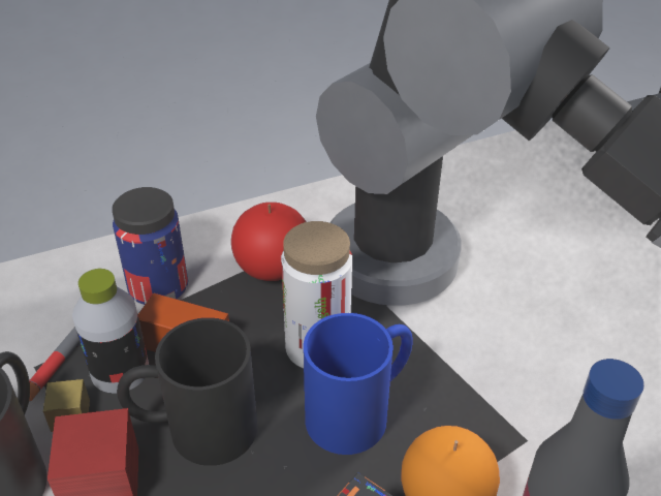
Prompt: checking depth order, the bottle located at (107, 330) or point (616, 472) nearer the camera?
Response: point (616, 472)

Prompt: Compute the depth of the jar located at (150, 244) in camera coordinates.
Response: 0.750 metres

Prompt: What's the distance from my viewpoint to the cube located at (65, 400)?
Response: 0.685 metres

